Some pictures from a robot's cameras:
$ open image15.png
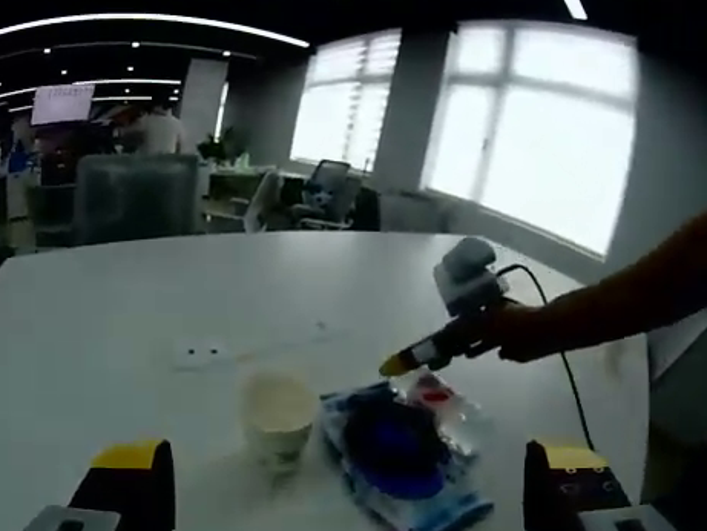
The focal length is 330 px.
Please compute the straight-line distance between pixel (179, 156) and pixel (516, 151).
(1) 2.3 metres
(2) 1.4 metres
1
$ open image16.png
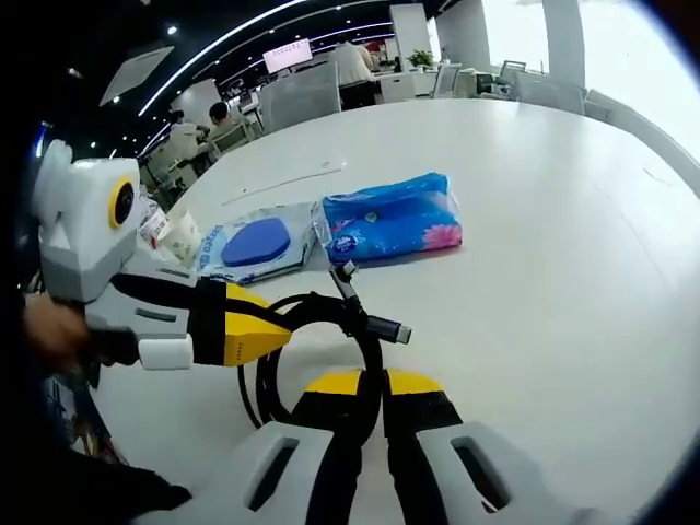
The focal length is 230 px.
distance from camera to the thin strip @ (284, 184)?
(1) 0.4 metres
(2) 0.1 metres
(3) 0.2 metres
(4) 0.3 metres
1
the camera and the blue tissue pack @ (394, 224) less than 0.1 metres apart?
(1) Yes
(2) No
2
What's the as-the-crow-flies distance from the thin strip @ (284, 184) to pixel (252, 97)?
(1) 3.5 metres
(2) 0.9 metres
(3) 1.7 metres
1
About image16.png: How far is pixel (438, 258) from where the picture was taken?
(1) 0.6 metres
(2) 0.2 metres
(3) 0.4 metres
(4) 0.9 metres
2
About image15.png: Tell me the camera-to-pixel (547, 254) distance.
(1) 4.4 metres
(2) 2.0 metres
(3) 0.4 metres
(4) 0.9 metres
2
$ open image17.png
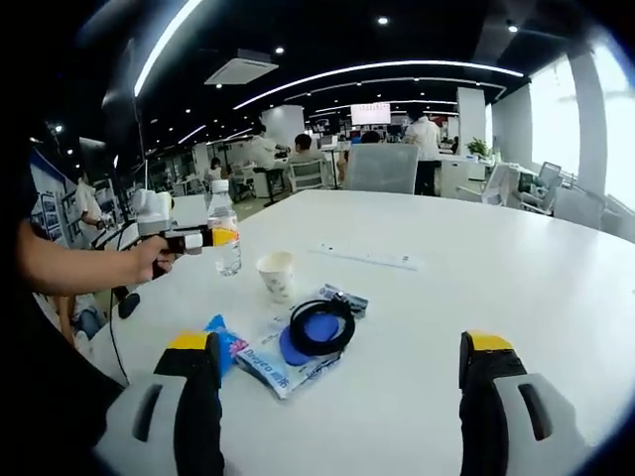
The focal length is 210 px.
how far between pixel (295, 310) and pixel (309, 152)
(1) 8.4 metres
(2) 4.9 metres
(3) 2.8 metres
3
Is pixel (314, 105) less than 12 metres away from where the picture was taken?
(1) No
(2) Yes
2
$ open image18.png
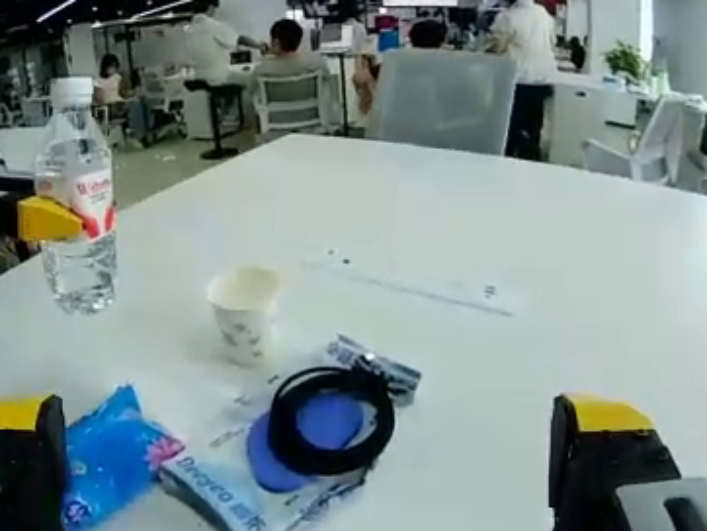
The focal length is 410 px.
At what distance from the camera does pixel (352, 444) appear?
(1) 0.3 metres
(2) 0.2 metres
1
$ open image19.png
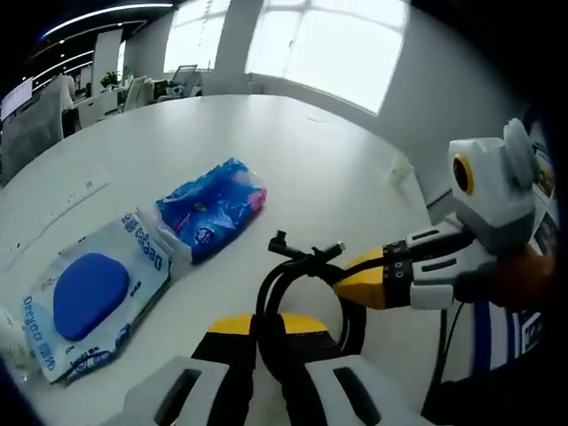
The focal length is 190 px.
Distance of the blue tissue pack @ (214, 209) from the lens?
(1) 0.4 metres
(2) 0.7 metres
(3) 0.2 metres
3
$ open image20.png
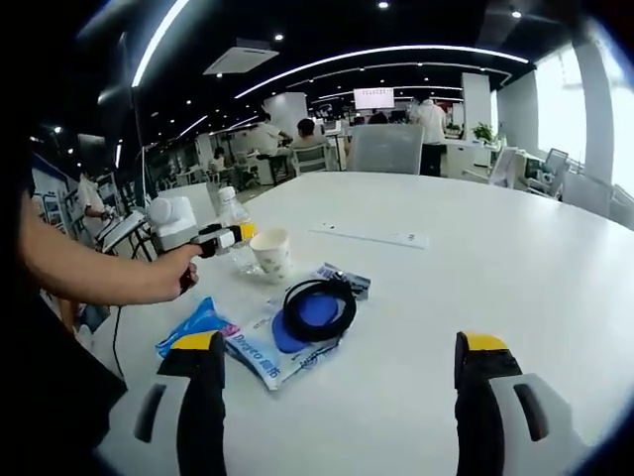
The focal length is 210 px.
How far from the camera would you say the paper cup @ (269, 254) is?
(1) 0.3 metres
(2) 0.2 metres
1
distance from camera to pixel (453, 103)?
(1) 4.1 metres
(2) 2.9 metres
1
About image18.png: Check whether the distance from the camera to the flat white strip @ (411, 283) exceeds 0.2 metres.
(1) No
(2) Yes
2
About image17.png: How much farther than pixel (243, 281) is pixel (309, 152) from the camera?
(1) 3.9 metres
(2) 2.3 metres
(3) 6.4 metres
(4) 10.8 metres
2
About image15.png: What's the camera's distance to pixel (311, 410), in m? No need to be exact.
0.3 metres
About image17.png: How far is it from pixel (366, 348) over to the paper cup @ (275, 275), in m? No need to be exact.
0.2 metres
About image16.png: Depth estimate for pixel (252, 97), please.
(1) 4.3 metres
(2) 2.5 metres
2
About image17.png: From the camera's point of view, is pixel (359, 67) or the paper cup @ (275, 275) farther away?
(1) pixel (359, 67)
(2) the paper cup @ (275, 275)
1
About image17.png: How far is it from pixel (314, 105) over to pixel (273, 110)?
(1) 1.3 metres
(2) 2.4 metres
1
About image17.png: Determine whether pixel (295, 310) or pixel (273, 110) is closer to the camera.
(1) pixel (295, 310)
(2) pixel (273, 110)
1
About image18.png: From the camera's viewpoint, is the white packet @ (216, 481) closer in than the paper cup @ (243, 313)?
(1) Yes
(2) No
1
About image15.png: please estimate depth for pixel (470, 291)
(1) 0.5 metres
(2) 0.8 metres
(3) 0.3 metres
3
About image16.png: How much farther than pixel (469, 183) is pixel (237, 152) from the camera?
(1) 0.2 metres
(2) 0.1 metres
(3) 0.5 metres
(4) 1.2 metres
3
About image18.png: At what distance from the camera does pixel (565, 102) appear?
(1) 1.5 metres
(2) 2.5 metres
2
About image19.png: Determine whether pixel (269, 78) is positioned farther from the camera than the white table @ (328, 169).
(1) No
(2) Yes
2
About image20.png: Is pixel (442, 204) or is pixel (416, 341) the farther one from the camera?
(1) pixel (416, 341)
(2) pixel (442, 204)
2
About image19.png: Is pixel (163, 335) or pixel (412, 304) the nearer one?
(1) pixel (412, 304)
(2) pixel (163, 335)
1
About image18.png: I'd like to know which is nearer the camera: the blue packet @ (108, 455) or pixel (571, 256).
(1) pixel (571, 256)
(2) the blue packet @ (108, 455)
2
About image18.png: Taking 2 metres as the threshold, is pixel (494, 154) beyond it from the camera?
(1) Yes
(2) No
2
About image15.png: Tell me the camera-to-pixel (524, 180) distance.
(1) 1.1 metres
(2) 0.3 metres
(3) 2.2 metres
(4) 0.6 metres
3
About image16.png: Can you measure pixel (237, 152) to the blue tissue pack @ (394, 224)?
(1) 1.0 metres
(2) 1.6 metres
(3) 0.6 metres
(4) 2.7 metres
1
